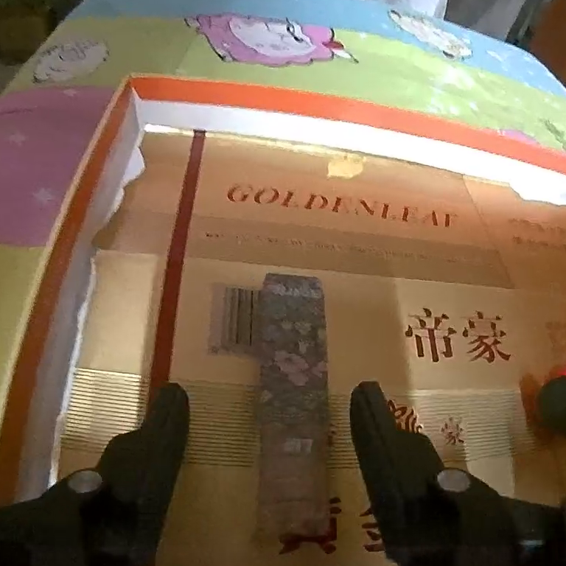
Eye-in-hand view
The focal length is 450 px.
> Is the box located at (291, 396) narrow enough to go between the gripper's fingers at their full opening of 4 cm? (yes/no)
yes
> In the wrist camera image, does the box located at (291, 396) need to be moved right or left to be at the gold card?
right
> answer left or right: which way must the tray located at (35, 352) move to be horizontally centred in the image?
right
